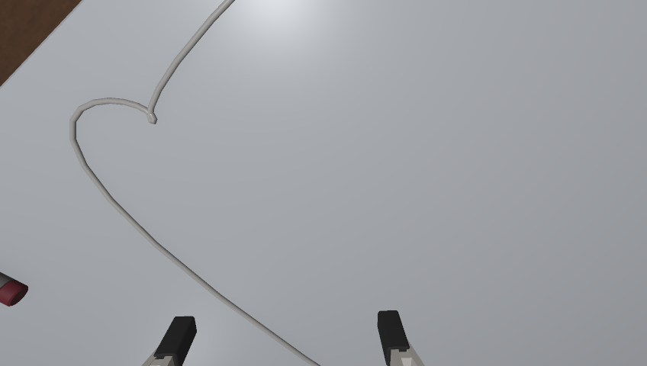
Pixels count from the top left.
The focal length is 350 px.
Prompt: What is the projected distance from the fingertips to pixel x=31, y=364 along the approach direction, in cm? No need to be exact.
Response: 10

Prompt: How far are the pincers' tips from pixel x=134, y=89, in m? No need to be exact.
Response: 0.15

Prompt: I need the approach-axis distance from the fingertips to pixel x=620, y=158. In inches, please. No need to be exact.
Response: 2

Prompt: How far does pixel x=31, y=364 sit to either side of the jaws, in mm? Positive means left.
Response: 212

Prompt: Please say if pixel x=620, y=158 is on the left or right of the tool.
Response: right

